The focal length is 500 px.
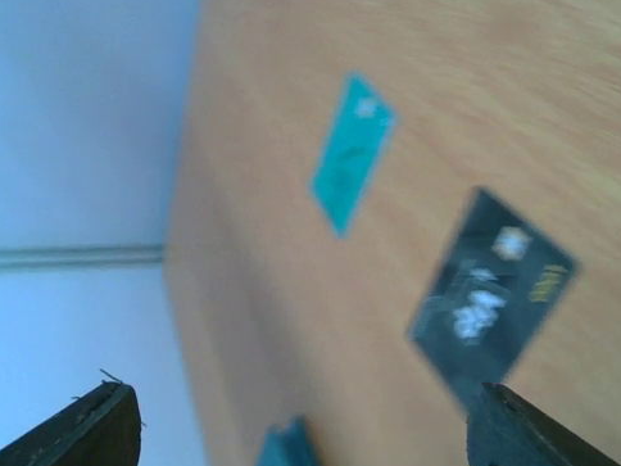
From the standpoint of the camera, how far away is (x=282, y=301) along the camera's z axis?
38.7 cm

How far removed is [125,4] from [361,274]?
1.601 feet

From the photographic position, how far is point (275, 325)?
401 mm

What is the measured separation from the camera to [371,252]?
277 millimetres

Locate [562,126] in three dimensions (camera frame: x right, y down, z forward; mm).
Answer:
(86, -36, 171)

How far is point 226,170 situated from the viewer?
512mm

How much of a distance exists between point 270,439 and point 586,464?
32.3cm

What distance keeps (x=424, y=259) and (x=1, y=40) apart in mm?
574

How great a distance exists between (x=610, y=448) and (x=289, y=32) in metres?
0.322

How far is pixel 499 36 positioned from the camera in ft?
0.641

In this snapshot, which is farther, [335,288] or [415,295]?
[335,288]

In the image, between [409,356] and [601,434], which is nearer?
[601,434]

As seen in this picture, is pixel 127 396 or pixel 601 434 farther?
pixel 601 434

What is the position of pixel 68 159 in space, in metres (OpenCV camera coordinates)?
(-0.333, -0.101, 0.684)

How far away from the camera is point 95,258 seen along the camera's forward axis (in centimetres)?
78.6

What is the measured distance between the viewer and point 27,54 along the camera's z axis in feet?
1.917

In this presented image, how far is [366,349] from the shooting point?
28.3cm

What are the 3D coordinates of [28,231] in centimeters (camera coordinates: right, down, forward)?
(-41.6, -0.2, 73.0)

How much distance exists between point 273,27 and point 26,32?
13.92 inches

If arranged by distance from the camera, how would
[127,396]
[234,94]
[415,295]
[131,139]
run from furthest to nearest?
[131,139] > [234,94] > [415,295] > [127,396]

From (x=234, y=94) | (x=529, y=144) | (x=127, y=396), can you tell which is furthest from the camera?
(x=234, y=94)

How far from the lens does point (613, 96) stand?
15.6cm

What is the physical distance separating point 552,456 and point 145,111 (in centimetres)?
69.1
